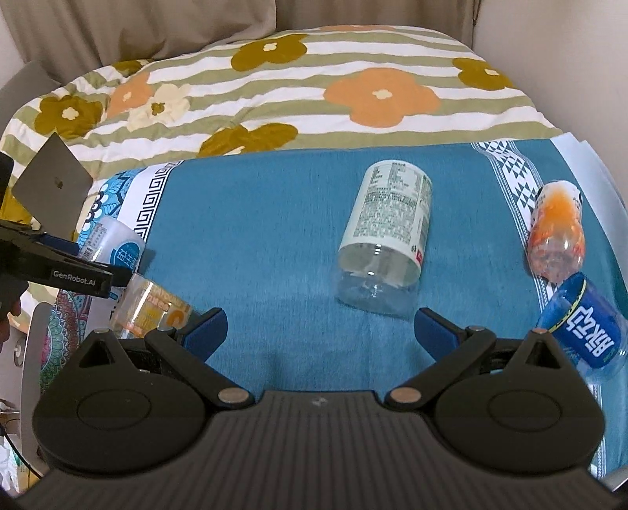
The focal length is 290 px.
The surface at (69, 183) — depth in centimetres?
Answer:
55.2 centimetres
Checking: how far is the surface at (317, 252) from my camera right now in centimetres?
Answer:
25.6 centimetres
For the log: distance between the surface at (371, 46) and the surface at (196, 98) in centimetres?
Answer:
58.9 centimetres
